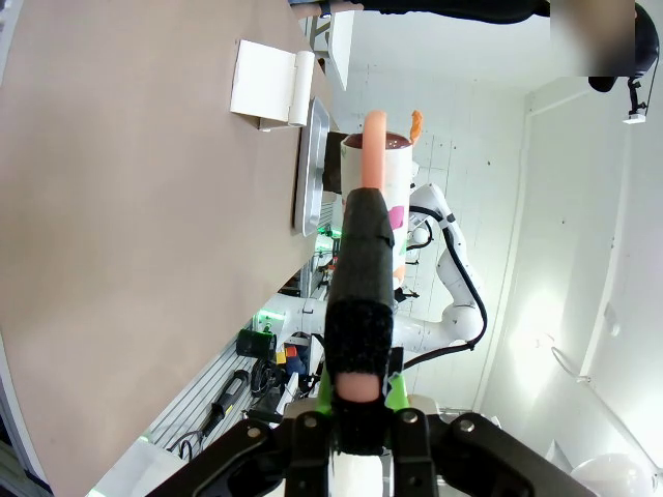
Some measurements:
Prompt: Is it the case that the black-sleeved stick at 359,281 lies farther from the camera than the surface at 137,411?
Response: nope

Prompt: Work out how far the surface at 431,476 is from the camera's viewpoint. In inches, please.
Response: It's about 3.2 in away.

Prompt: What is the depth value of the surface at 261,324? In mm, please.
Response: About 1139 mm.

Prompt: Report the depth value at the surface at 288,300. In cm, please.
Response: 120.8 cm.

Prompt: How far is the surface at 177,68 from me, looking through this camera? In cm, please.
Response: It's about 30.9 cm away.

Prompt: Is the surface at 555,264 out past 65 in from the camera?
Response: yep

